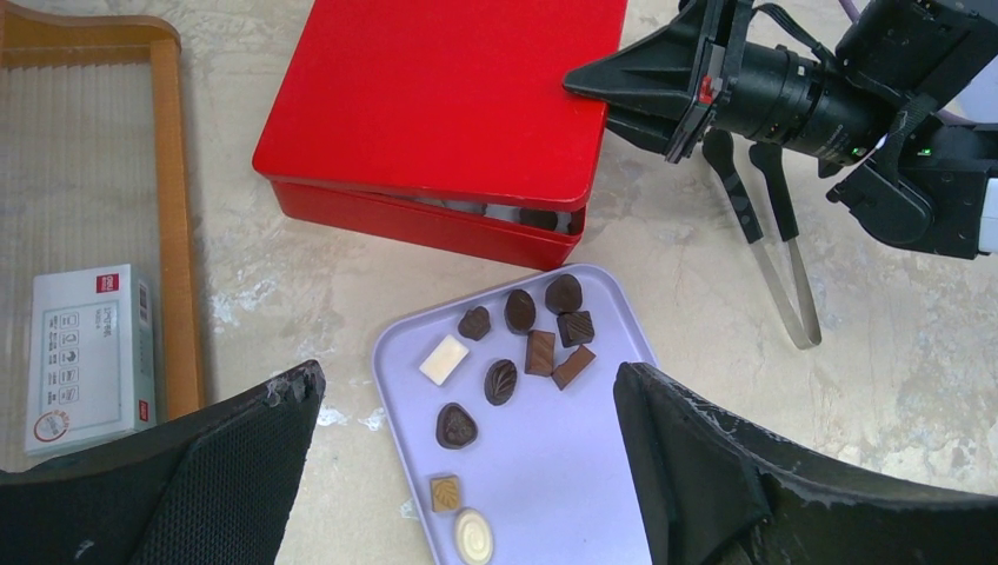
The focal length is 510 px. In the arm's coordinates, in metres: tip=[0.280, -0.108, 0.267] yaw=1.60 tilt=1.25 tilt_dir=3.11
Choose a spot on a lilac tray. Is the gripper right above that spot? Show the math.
Lilac tray: at (541, 471)
Going straight down, the gripper lands at: (435, 456)
Offset right in the picture ≈ 0.081 m
Offset up in the picture ≈ -0.008 m
Picture right, in the arm's axes = (cos(yaw), sin(yaw)) = (cos(1.60), sin(1.60)) = (-0.029, 1.000)
Picture up, in the arm's axes = (-sin(yaw), cos(yaw)) = (-1.000, -0.029)
Move = offset right × picture right + offset up × picture up = 0.081 × (-0.029, 1.000) + (-0.008) × (-1.000, -0.029) = (0.006, 0.081) m
New position = tip + move = (0.280, -0.108) + (0.006, 0.081) = (0.286, -0.027) m
Length of the move = √(0.006² + 0.081²) = 0.081 m
Lined up (within 0.02 m)? 0.081 ≥ 0.02, so no
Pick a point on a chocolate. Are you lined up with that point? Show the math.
Chocolate: at (456, 424)
Going straight down, the gripper lands at: (435, 456)
Offset right in the picture ≈ 0.013 m
Offset up in the picture ≈ 0.022 m
Picture right, in the arm's axes = (cos(yaw), sin(yaw)) = (cos(1.60), sin(1.60)) = (-0.029, 1.000)
Picture up, in the arm's axes = (-sin(yaw), cos(yaw)) = (-1.000, -0.029)
Move = offset right × picture right + offset up × picture up = 0.013 × (-0.029, 1.000) + 0.022 × (-1.000, -0.029) = (-0.022, 0.012) m
New position = tip + move = (0.280, -0.108) + (-0.022, 0.012) = (0.258, -0.096) m
Length of the move = √((-0.022)² + 0.012²) = 0.025 m
Lined up (within 0.02 m)? 0.025 ≥ 0.02, so no
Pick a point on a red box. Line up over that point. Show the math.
Red box: at (424, 111)
Going straight down, the gripper lands at: (435, 456)
Offset right in the picture ≈ -0.027 m
Offset up in the picture ≈ 0.212 m
Picture right, in the arm's axes = (cos(yaw), sin(yaw)) = (cos(1.60), sin(1.60)) = (-0.029, 1.000)
Picture up, in the arm's axes = (-sin(yaw), cos(yaw)) = (-1.000, -0.029)
Move = offset right × picture right + offset up × picture up = -0.027 × (-0.029, 1.000) + 0.212 × (-1.000, -0.029) = (-0.211, -0.033) m
New position = tip + move = (0.280, -0.108) + (-0.211, -0.033) = (0.069, -0.141) m
Length of the move = √((-0.211)² + (-0.033)²) = 0.214 m
Lined up to begin with (within 0.02 m)? 0.214 ≥ 0.02, so no
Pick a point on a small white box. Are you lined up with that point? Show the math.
Small white box: at (92, 387)
Going straight down, the gripper lands at: (435, 456)
Offset right in the picture ≈ -0.211 m
Offset up in the picture ≈ 0.030 m
Picture right, in the arm's axes = (cos(yaw), sin(yaw)) = (cos(1.60), sin(1.60)) = (-0.029, 1.000)
Picture up, in the arm's axes = (-sin(yaw), cos(yaw)) = (-1.000, -0.029)
Move = offset right × picture right + offset up × picture up = -0.211 × (-0.029, 1.000) + 0.030 × (-1.000, -0.029) = (-0.024, -0.212) m
New position = tip + move = (0.280, -0.108) + (-0.024, -0.212) = (0.256, -0.320) m
Length of the move = √((-0.024)² + (-0.212)²) = 0.213 m
Lined up (within 0.02 m)? 0.213 ≥ 0.02, so no
